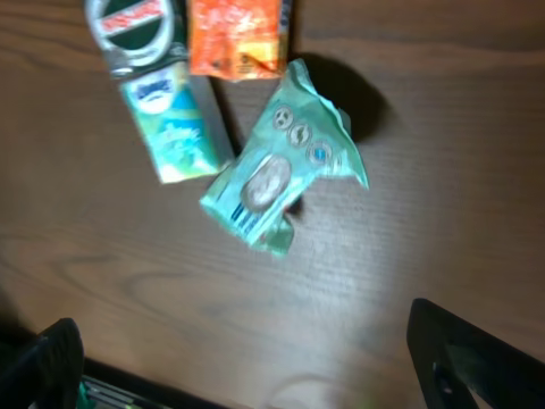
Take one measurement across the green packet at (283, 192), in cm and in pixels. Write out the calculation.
Physical span ≈ 9.9 cm
Endpoints: (249, 245), (338, 110)
Span in pixels = √((338 − 249)² + (245 − 110)²) = 162 px
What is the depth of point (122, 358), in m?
0.47
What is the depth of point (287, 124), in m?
0.21
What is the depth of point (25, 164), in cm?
35.1
